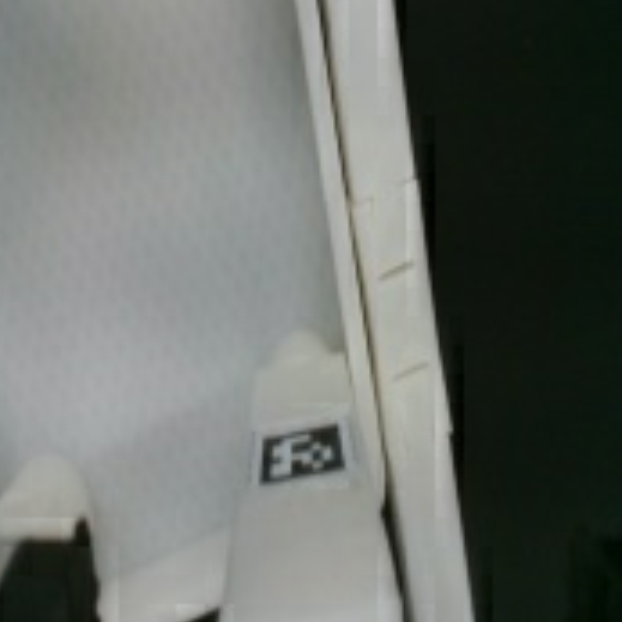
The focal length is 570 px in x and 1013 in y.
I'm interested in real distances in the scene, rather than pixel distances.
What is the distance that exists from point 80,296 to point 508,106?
16.3 cm

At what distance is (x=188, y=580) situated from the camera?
21.0cm

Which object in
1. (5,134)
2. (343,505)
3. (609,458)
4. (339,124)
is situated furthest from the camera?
(609,458)

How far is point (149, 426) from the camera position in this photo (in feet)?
0.715

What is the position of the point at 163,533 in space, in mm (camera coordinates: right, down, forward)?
(-58, 49, 223)

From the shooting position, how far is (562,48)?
0.680 ft

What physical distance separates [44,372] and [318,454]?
125mm

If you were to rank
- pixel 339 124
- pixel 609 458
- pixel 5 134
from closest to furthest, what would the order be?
pixel 339 124 → pixel 5 134 → pixel 609 458

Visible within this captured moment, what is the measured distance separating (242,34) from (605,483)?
0.170 m

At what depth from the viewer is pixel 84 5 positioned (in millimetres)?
199

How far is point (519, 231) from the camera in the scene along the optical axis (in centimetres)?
21.5

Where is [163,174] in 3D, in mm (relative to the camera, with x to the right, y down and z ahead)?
(-54, -28, 207)

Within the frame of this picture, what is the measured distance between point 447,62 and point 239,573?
0.138 metres

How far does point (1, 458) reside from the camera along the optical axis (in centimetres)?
21.7

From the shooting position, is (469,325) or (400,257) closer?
(400,257)

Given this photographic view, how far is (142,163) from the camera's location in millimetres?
207

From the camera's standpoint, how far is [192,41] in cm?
20.2

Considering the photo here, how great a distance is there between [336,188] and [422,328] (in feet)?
0.128

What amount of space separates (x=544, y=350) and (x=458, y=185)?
0.163 feet

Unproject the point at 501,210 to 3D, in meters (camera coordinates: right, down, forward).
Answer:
(0.071, -0.021, 0.213)

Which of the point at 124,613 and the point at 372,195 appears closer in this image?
the point at 372,195

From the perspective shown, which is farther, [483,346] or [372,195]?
[483,346]

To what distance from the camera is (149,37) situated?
0.661 ft
